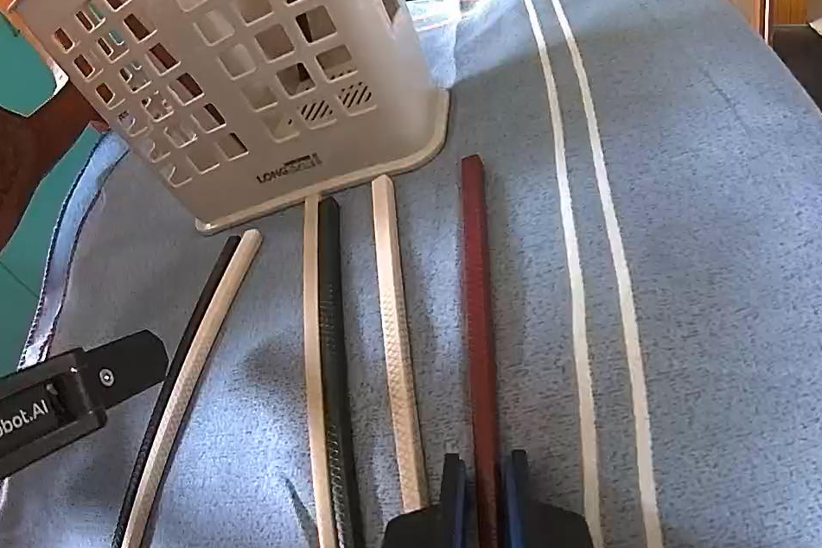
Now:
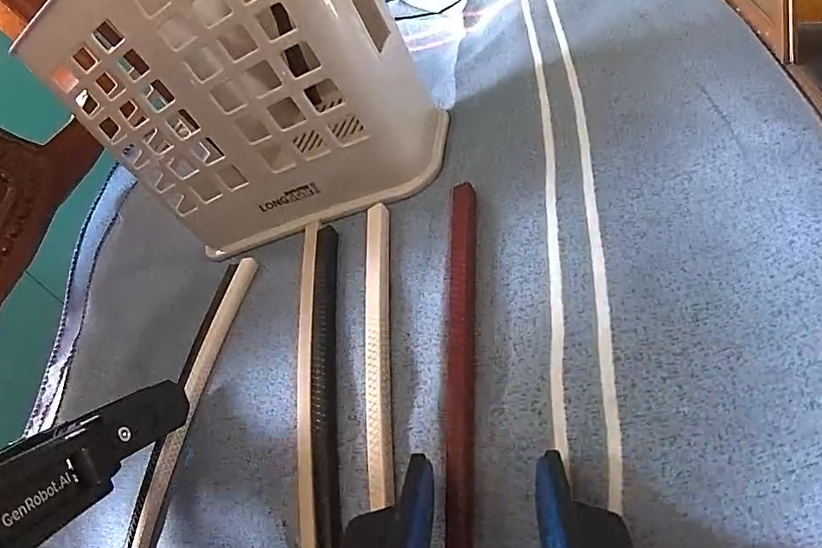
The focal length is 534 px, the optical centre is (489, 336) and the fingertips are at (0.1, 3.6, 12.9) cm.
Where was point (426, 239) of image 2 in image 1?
[434, 210]
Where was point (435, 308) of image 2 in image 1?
[448, 274]
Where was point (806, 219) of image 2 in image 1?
[812, 192]
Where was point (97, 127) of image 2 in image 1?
[93, 90]
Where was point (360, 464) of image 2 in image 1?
[376, 430]
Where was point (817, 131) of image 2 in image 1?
[815, 115]
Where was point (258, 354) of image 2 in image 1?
[257, 326]
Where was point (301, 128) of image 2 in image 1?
[309, 95]
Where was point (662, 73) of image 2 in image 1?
[664, 58]
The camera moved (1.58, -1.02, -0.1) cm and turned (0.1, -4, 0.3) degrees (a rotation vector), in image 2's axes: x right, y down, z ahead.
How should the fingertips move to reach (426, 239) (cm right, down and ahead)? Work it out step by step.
Same point in image 1: (434, 210)
Lens distortion: small
Corrected for the turn = (434, 210) rotated by (-0.1, 4, -0.3) degrees = (471, 212)
Disparity in x = 471 - 426 = 45 px
Pixels from centre = 471 - 489 = -18 px
Depth = (focal length * move right - pixels from centre * move ahead) / disparity = (534 * 1.58 - (-18) * (-0.1)) / 45 = (843.72 - 1.8) / 45 = 841.92 / 45 = 18.7 cm
Right of the camera = (x - centre x) * depth / focal length = (426 - 489) * 18.7 / 534 = -2.2 cm
Down from the camera = (y - centre y) * depth / focal length = (239 - 336) * 18.7 / 534 = -3.4 cm
Offset = (right, down, depth) - fingertips = (-2.2, -3.4, 18.7) - (0.1, 3.6, 12.9) = (-2.3, -7.0, 5.8) cm
Between the fingers? no
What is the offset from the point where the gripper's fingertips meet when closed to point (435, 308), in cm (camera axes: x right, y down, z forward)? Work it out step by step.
Same point in image 1: (448, 274)
Lens distortion: small
Corrected for the turn = (448, 274) rotated by (-0.1, 4, -0.3) degrees = (485, 275)
Disparity in x = 485 - 435 = 50 px
Pixels from centre = 485 - 489 = -4 px
Depth = (focal length * move right - pixels from centre * move ahead) / disparity = (534 * 1.58 - (-4) * (-0.1)) / 50 = (843.72 - 0.4) / 50 = 843.32 / 50 = 16.9 cm
Right of the camera = (x - centre x) * depth / focal length = (435 - 489) * 16.9 / 534 = -1.7 cm
Down from the camera = (y - centre y) * depth / focal length = (308 - 336) * 16.9 / 534 = -0.9 cm
Offset = (right, down, depth) - fingertips = (-1.7, -0.9, 16.9) - (0.1, 3.6, 12.9) = (-1.8, -4.5, 4.0) cm
Between the fingers? no
